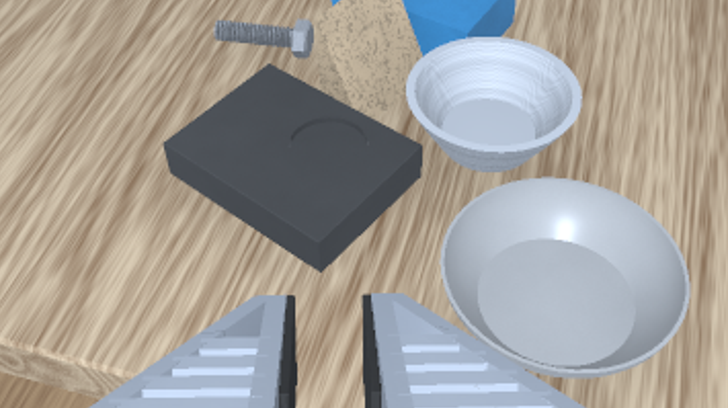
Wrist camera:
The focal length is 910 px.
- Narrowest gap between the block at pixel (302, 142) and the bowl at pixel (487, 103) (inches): 0.2
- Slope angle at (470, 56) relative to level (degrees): 62
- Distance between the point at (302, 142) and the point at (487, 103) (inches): 3.9
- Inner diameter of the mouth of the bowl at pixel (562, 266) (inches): 3.7
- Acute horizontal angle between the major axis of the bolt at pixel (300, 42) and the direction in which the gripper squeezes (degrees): 14
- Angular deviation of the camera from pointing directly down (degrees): 41
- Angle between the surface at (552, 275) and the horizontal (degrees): 0
